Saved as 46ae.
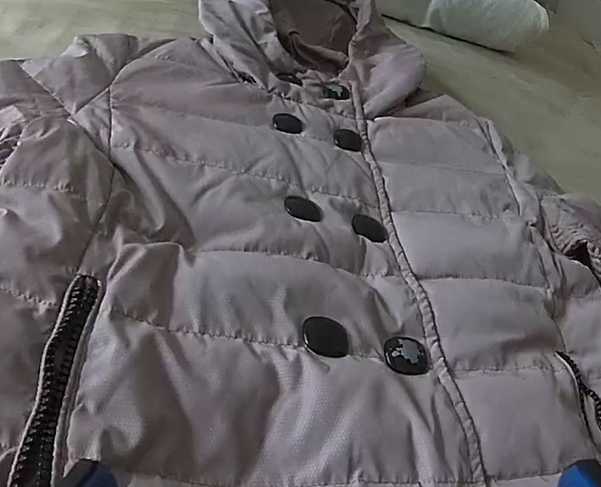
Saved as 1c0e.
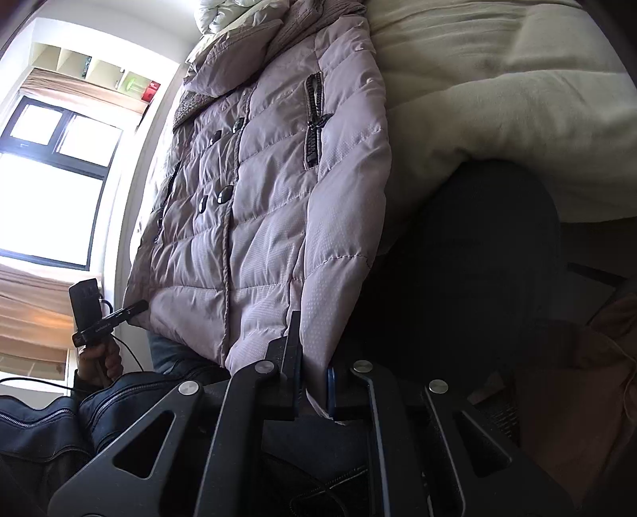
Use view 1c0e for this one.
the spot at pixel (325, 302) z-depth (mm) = 93
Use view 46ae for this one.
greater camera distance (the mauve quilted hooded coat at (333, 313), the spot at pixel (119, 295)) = mauve quilted hooded coat at (333, 313)
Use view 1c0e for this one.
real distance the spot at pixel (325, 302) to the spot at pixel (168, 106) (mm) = 1971
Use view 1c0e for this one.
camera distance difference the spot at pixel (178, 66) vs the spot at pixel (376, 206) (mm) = 1263
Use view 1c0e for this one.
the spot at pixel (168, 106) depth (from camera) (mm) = 1330
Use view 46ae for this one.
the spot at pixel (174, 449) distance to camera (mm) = 207
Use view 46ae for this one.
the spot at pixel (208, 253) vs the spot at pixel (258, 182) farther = spot at pixel (258, 182)
